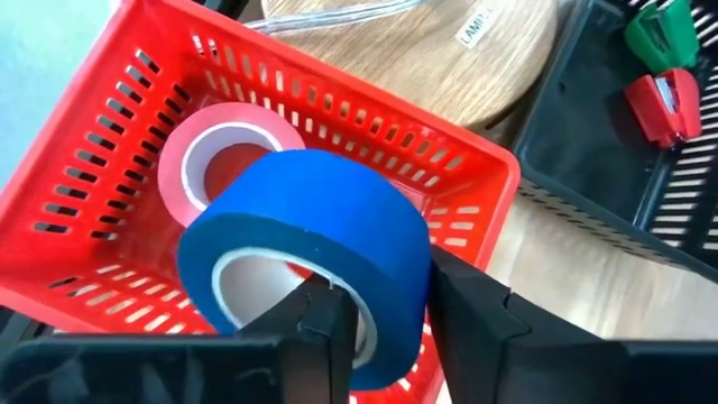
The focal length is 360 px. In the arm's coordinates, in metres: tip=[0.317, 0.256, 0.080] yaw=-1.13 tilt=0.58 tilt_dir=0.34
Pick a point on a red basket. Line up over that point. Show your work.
Red basket: pixel (91, 235)
Going straight down, the gripper lands at: (395, 268)
Offset right in the picture ≈ -0.119 m
Offset up in the picture ≈ 0.017 m
Picture right, in the arm's axes = (cos(yaw), sin(yaw)) = (cos(-1.13), sin(-1.13)) = (0.427, -0.904)
Picture up, in the arm's axes = (-sin(yaw), cos(yaw)) = (0.904, 0.427)
Move = offset right × picture right + offset up × picture up = -0.119 × (0.427, -0.904) + 0.017 × (0.904, 0.427) = (-0.035, 0.115) m
Target = tip + move = (0.317, 0.256) + (-0.035, 0.115) = (0.282, 0.371) m
Length of the move = √((-0.035)² + 0.115²) = 0.120 m
Lined up already (within 0.02 m)? 0.120 ≥ 0.02, so no
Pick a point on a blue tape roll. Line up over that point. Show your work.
Blue tape roll: pixel (310, 211)
Going straight down, the gripper lands at: (395, 268)
Offset right in the picture ≈ -0.023 m
Offset up in the picture ≈ 0.010 m
Picture right, in the arm's axes = (cos(yaw), sin(yaw)) = (cos(-1.13), sin(-1.13)) = (0.427, -0.904)
Picture up, in the arm's axes = (-sin(yaw), cos(yaw)) = (0.904, 0.427)
Move = offset right × picture right + offset up × picture up = -0.023 × (0.427, -0.904) + 0.010 × (0.904, 0.427) = (-0.001, 0.025) m
Target = tip + move = (0.317, 0.256) + (-0.001, 0.025) = (0.316, 0.281) m
Length of the move = √((-0.001)² + 0.025²) = 0.025 m
Lined up already (within 0.02 m)? 0.025 ≥ 0.02, so no
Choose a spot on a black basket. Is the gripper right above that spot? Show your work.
Black basket: pixel (632, 191)
Going straight down, the gripper lands at: (395, 268)
Offset right in the picture ≈ 0.141 m
Offset up in the picture ≈ 0.045 m
Picture right, in the arm's axes = (cos(yaw), sin(yaw)) = (cos(-1.13), sin(-1.13)) = (0.427, -0.904)
Picture up, in the arm's axes = (-sin(yaw), cos(yaw)) = (0.904, 0.427)
Move = offset right × picture right + offset up × picture up = 0.141 × (0.427, -0.904) + 0.045 × (0.904, 0.427) = (0.101, -0.108) m
Target = tip + move = (0.317, 0.256) + (0.101, -0.108) = (0.418, 0.148) m
Length of the move = √(0.101² + (-0.108)²) = 0.148 m
Lined up (within 0.02 m)? 0.148 ≥ 0.02, so no
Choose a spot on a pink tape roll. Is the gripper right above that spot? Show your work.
Pink tape roll: pixel (236, 125)
Going straight down, the gripper lands at: (395, 268)
Offset right in the picture ≈ -0.061 m
Offset up in the picture ≈ 0.062 m
Picture right, in the arm's axes = (cos(yaw), sin(yaw)) = (cos(-1.13), sin(-1.13)) = (0.427, -0.904)
Picture up, in the arm's axes = (-sin(yaw), cos(yaw)) = (0.904, 0.427)
Move = offset right × picture right + offset up × picture up = -0.061 × (0.427, -0.904) + 0.062 × (0.904, 0.427) = (0.030, 0.082) m
Target = tip + move = (0.317, 0.256) + (0.030, 0.082) = (0.347, 0.338) m
Length of the move = √(0.030² + 0.082²) = 0.087 m
Lined up (within 0.02 m)? 0.087 ≥ 0.02, so no
